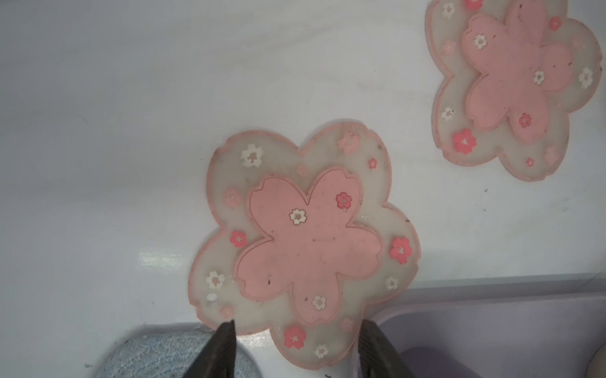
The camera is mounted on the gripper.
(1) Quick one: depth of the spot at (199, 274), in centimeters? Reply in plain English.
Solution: In this image, the depth of the spot at (199, 274) is roughly 15.8 centimeters.
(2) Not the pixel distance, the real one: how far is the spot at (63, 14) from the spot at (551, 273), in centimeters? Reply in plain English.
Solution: The spot at (63, 14) and the spot at (551, 273) sit about 36.8 centimeters from each other.
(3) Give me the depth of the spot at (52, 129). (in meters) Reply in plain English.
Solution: Seen from the camera, the spot at (52, 129) lies at a depth of 0.137 meters.
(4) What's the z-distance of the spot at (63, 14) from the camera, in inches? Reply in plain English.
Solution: The camera sees the spot at (63, 14) at a depth of 5.3 inches.
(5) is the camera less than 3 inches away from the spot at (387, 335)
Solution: No
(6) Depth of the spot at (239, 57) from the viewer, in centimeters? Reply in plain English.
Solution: In this image, the depth of the spot at (239, 57) is roughly 15.3 centimeters.
